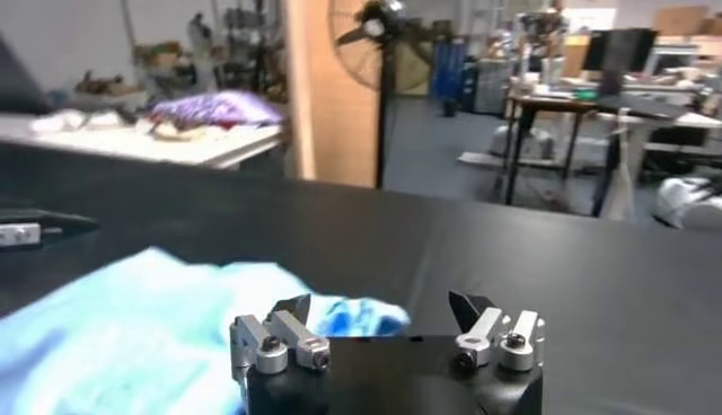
In the depth comparison of the surface at (526, 36) and the surface at (612, 215), the closer one is the surface at (612, 215).
The surface at (528, 98) appears at a camera distance of 6 feet.
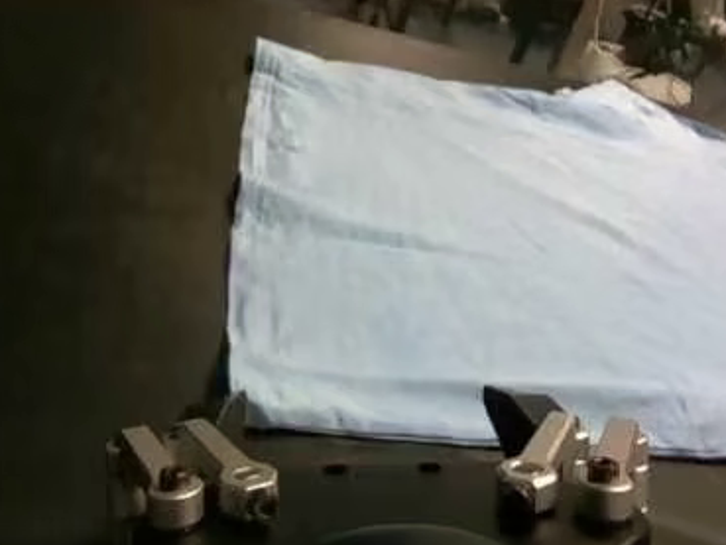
In the depth comparison of the surface at (187, 270) and the surface at (197, 370), the closer one is the surface at (197, 370).
The surface at (658, 178) appears at a camera distance of 2 feet.
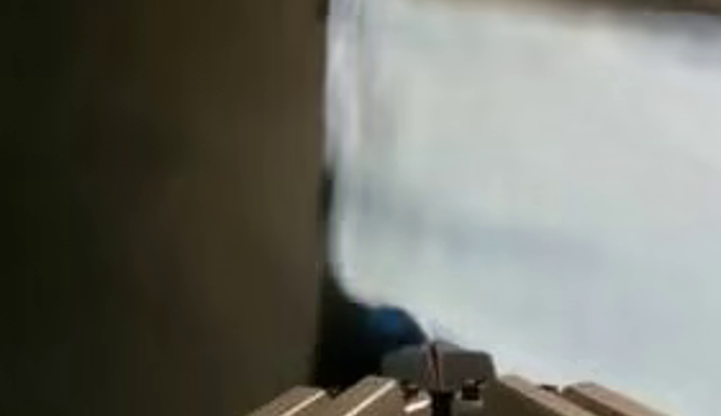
The surface at (314, 283) appears at a camera distance of 1 foot.
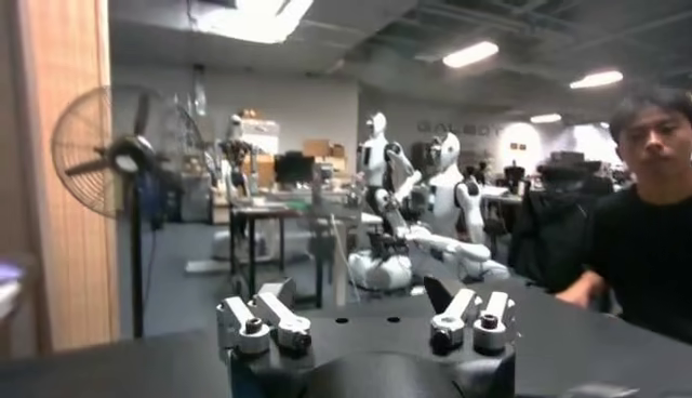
The surface at (243, 100) appears at a camera distance of 22 feet.
